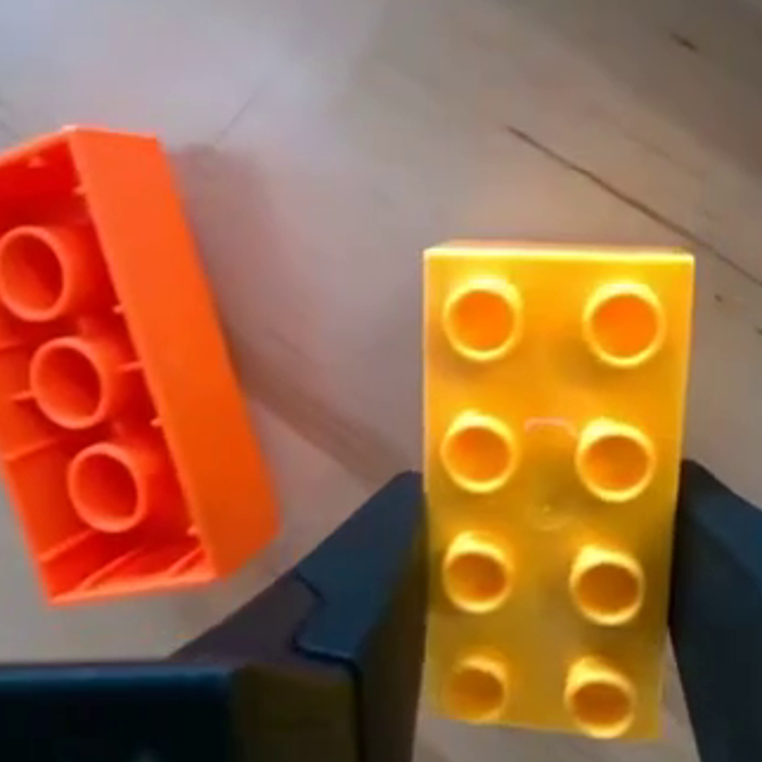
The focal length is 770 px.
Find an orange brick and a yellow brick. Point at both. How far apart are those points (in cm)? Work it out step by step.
Orange brick: pixel (88, 358), depth ~ 10.1 cm
Yellow brick: pixel (554, 486), depth ~ 9.0 cm
Difference in the image plane ~ 6.2 cm
Depth difference = 10.1 - 9.0 = 1.1 cm
Distance = sqrt(difference in the image plane**2 + depth difference**2) = sqrt(6.2**2 + 1.1**2) = 6.3 cm
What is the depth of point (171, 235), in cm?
10.5
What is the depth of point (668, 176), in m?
0.101
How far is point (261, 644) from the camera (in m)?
0.061
